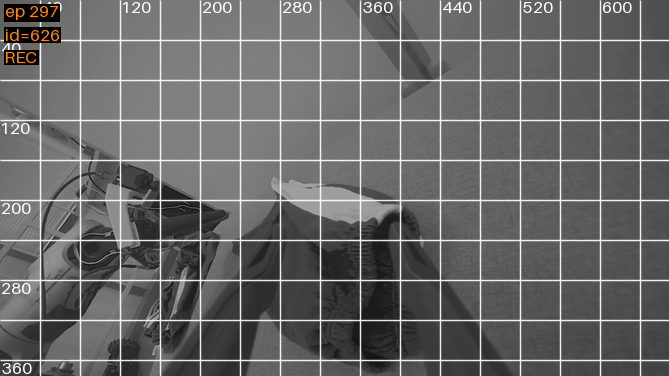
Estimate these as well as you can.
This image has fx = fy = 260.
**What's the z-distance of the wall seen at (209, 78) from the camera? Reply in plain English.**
The wall seen at (209, 78) sits about 64.9 centimetres away.

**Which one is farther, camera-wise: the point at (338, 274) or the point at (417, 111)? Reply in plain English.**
It's the point at (417, 111).

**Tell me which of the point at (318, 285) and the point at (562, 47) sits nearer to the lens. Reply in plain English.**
Closer: the point at (318, 285)

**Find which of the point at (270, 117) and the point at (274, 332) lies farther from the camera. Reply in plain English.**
The point at (270, 117), I'd say.

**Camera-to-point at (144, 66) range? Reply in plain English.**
Around 64.0 centimetres.

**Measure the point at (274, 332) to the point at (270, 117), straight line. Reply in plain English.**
About 59.4 centimetres.

